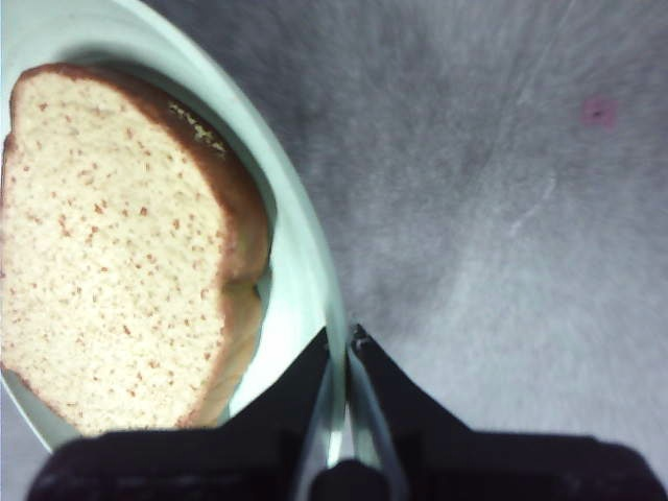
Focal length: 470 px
Compute the depth of pixel 427,415 in camera coordinates. [mm] Answer: 85mm
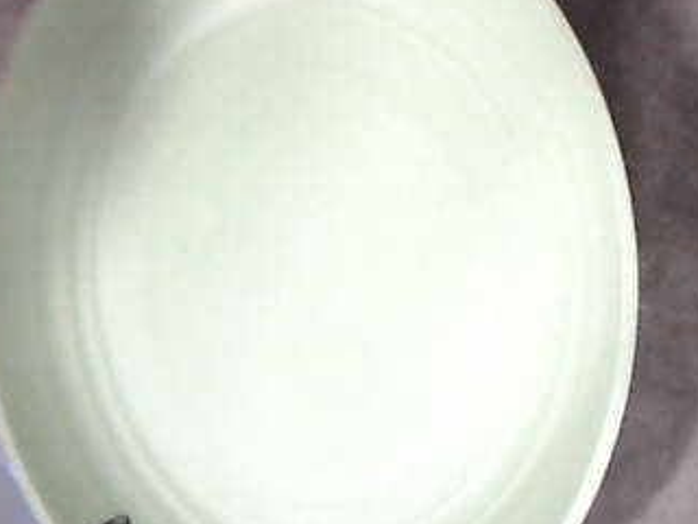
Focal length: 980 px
Compute the depth of pixel 609,75 in camera coordinates. [mm] Answer: 209mm
